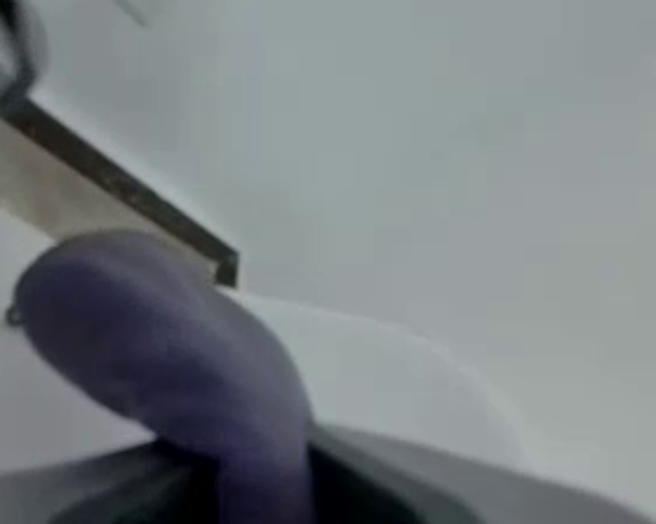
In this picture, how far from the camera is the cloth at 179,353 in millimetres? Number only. 92
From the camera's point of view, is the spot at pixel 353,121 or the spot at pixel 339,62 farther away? spot at pixel 353,121
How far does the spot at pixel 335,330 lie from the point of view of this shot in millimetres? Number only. 268
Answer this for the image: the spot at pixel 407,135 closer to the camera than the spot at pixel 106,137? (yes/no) no
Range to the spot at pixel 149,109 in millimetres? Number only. 582
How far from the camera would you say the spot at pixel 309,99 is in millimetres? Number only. 636
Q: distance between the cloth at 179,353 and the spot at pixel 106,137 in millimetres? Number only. 700
